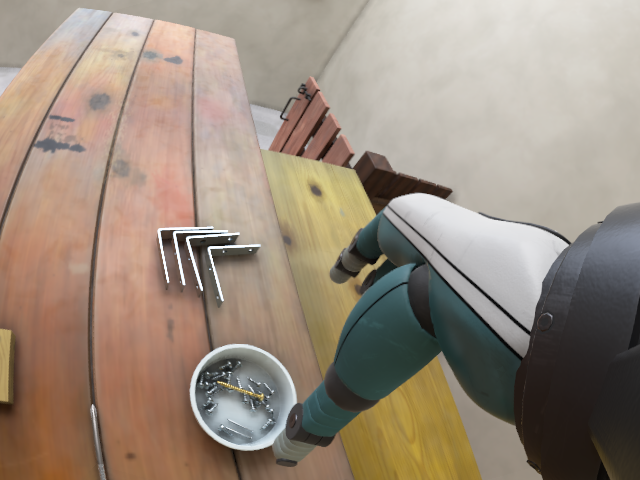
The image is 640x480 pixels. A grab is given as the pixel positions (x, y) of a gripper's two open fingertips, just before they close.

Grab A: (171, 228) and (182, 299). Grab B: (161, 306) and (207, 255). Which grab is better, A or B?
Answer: A

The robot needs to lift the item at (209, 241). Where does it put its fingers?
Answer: [[148, 254], [198, 257]]

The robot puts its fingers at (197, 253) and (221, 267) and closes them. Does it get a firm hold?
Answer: Yes

